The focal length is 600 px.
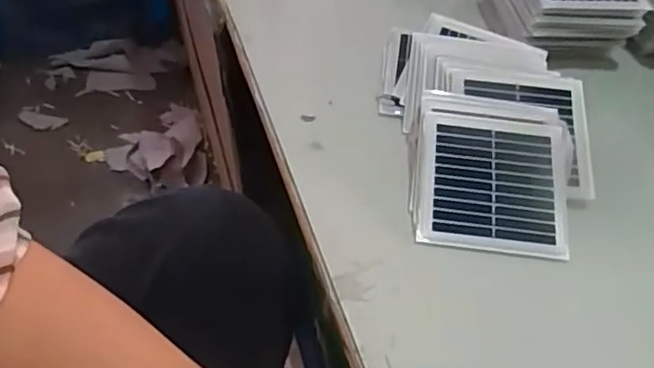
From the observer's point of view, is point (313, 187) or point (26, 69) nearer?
point (313, 187)

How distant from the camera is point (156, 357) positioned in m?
0.276

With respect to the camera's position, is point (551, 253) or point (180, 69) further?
point (180, 69)

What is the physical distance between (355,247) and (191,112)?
1386 millimetres

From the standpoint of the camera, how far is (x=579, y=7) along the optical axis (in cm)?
49.6

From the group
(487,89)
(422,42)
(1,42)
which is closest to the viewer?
(487,89)

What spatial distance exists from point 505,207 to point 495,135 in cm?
5.3

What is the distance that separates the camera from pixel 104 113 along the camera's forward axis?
1644 mm

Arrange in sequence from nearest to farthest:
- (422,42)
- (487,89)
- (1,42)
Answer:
(487,89) < (422,42) < (1,42)

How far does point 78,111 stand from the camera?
5.379 ft

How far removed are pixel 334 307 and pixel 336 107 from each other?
0.585 ft

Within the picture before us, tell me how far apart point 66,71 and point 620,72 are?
1609mm

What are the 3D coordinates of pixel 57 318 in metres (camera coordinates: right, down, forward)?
(-0.121, 0.061, 0.272)

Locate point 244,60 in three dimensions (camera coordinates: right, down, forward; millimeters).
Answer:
(-70, -104, 509)

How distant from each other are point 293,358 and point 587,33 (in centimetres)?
36.0

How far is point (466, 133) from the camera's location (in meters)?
0.412

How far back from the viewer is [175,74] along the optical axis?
1.779 m

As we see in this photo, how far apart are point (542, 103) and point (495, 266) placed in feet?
0.444

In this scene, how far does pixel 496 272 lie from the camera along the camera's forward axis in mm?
369

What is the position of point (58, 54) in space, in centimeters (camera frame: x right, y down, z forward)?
(-79.7, -38.5, 179.6)

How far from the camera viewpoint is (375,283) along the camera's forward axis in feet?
1.159

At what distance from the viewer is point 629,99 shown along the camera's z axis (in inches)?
21.18

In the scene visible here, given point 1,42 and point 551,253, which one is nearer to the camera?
point 551,253
